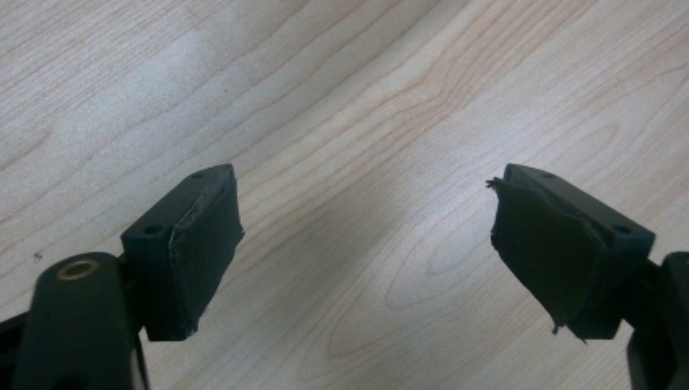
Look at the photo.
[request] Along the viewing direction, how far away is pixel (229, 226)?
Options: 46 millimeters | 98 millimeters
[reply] 98 millimeters
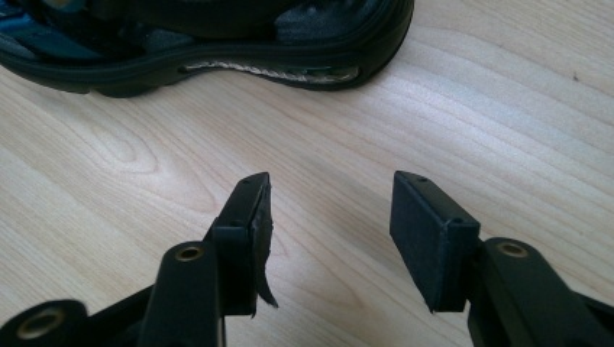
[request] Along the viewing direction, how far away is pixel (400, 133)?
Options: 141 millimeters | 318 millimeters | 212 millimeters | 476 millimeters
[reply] 141 millimeters
